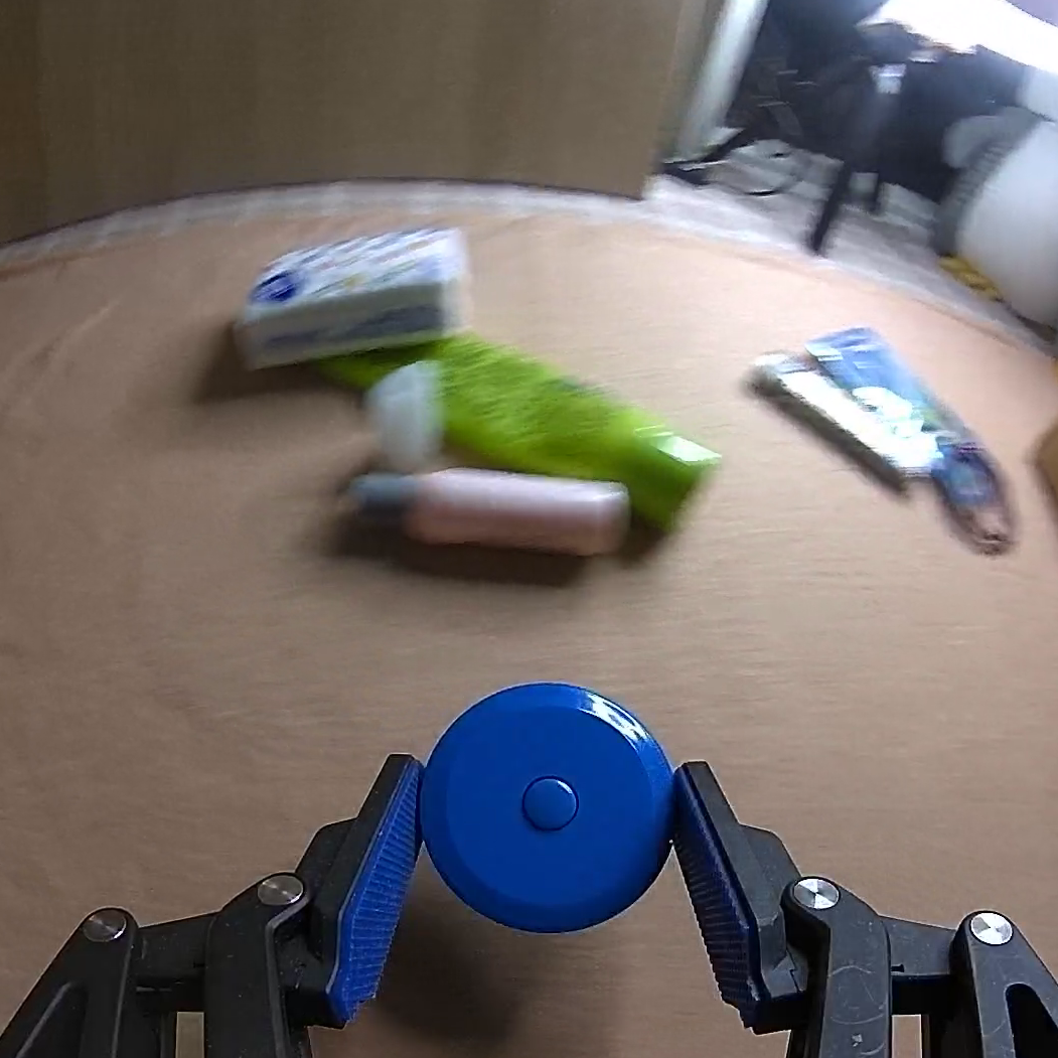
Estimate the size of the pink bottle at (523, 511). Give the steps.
Physical size ≈ 7.8 cm
Edge pixels: (349, 498), (627, 520)
Apparent size = √((627 - 349)² + (520 - 498)²) = 279 px
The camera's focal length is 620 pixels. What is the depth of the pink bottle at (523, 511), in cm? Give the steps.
Distance from the camera = focal length · physical size / apparent size = 620 · 7.8 / 279 = 17.3 cm
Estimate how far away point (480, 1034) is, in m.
0.119
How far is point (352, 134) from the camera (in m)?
0.261
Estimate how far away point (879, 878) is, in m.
0.150
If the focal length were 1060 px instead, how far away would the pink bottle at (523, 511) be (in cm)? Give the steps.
Distance from the camera = focal length · physical size / apparent size = 1060 · 7.8 / 279 = 29.6 cm
